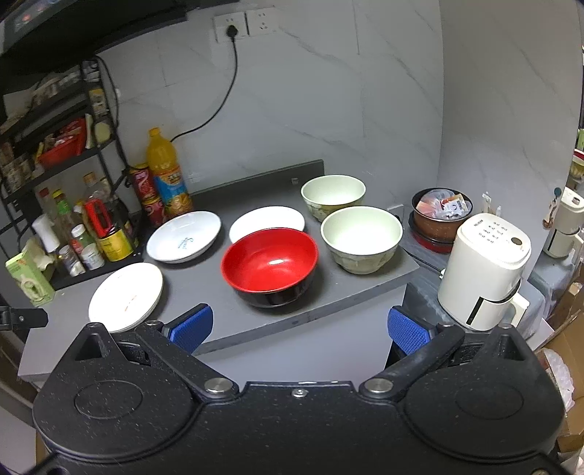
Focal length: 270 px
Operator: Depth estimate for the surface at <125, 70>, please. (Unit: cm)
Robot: 47.3 cm.
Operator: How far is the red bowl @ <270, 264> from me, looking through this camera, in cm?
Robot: 48.5 cm.
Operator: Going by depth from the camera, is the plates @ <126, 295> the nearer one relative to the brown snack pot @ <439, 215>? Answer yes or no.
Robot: Yes.
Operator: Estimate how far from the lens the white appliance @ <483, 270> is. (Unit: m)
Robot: 0.482 m.
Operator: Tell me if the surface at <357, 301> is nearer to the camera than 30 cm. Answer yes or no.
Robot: No.
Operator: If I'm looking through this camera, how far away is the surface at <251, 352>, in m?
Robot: 0.440 m.
